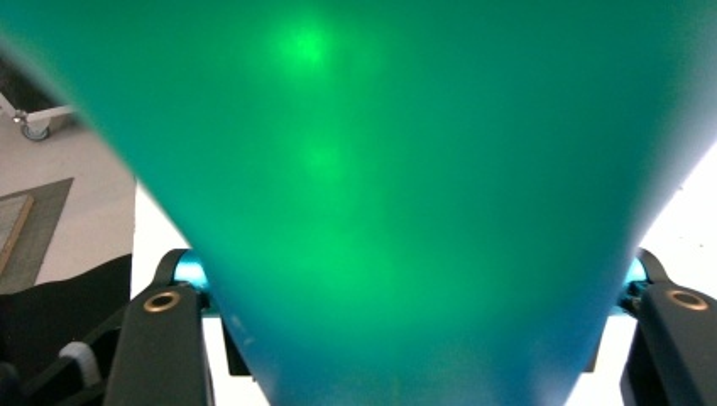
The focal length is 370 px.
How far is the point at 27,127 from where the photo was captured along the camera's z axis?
1574 millimetres

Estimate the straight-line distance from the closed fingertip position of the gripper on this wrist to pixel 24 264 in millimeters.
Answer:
1444

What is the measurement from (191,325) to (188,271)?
0.078 ft

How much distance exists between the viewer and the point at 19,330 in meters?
0.253

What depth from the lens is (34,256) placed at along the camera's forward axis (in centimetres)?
113.0

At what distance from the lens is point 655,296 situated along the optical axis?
0.236ft

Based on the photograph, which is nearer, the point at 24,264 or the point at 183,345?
the point at 183,345

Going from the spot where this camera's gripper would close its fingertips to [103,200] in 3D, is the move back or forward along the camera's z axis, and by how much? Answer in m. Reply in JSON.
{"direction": "forward", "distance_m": 1.172}

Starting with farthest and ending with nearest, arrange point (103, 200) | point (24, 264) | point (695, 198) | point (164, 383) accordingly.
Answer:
1. point (103, 200)
2. point (24, 264)
3. point (695, 198)
4. point (164, 383)

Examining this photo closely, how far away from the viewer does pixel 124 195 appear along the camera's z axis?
129.0 cm

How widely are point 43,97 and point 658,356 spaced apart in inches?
77.99

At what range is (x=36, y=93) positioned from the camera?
1459mm

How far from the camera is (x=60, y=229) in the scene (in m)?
1.205

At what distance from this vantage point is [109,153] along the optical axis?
58.92 inches

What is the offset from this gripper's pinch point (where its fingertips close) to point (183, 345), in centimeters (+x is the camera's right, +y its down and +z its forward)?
(-3.7, 1.7, -5.3)

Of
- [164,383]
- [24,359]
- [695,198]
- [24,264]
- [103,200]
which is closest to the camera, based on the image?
[164,383]

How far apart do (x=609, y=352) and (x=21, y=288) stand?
4.613 ft

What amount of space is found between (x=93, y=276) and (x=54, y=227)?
1.211 metres

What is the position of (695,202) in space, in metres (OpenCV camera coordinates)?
(0.179, 0.000, 0.194)

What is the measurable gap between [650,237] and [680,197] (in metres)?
0.039

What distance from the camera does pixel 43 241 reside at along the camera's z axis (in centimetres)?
117.5

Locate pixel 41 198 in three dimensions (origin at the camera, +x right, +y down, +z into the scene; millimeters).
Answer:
(-1160, -13, 1336)

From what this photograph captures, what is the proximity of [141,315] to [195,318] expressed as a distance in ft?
0.035

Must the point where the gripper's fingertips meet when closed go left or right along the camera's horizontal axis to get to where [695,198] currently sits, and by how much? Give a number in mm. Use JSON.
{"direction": "right", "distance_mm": 172}

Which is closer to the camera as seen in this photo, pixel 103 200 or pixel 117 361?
pixel 117 361

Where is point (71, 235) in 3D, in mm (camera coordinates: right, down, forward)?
(-923, 109, 1176)

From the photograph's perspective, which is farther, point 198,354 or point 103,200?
point 103,200
